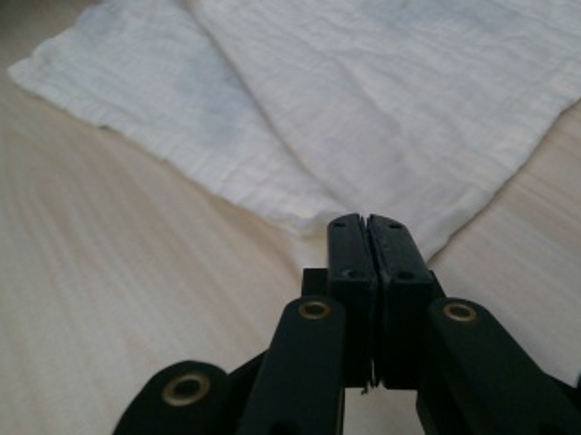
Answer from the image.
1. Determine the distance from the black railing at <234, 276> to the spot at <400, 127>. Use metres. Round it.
Black railing not found.
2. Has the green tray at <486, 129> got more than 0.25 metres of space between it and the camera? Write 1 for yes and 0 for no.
Not in this picture.
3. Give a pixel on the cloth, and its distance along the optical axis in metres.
<376, 100>, 0.19 metres
